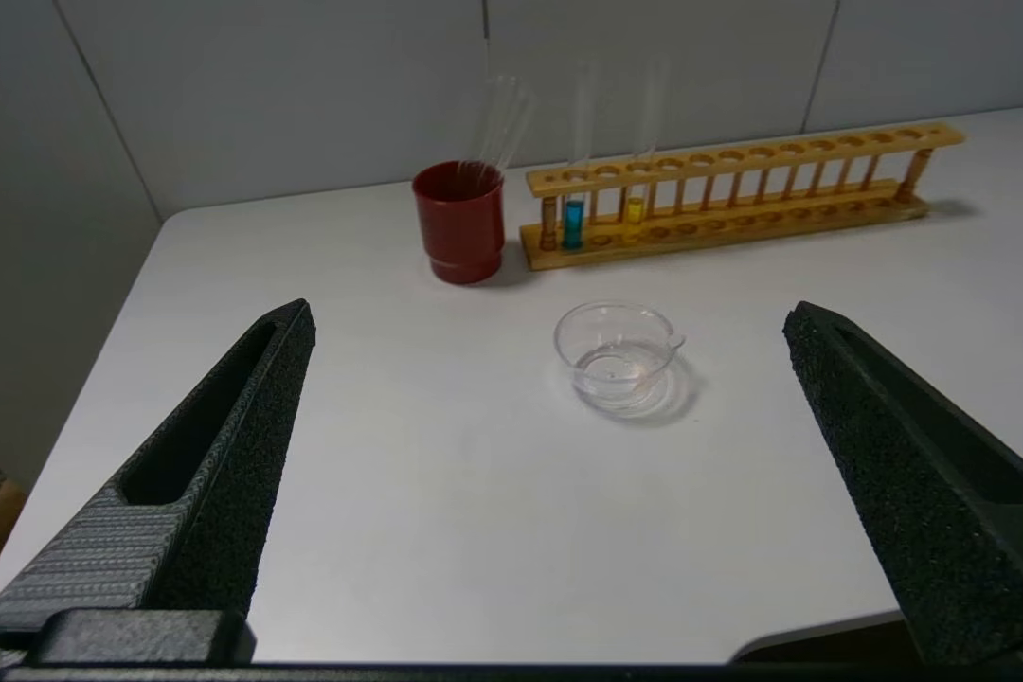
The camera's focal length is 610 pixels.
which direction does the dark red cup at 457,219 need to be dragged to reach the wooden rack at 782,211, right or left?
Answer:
right
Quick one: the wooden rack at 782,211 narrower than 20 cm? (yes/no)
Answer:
yes
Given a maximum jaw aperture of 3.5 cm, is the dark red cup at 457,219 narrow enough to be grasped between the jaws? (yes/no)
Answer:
no
